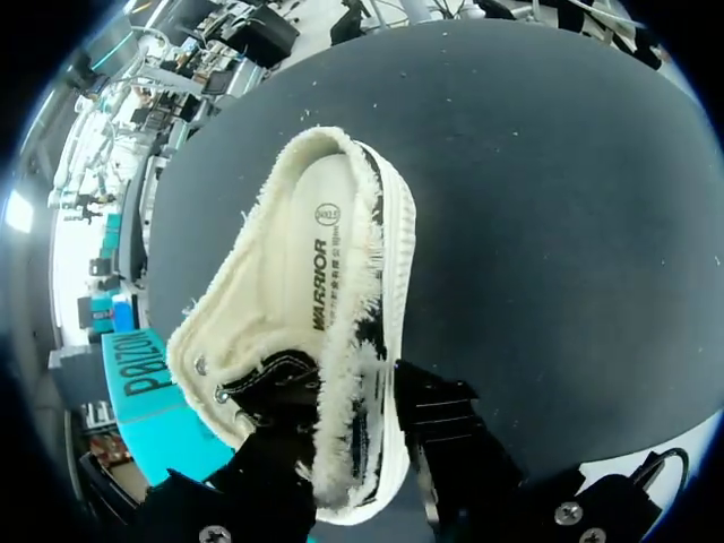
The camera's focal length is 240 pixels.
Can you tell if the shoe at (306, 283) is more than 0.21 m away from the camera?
No

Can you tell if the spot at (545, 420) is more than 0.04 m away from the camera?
Yes

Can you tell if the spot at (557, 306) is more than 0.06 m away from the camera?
Yes

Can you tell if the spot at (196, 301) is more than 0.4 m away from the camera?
No

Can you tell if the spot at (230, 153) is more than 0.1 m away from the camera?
Yes

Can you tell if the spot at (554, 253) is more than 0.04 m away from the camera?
Yes

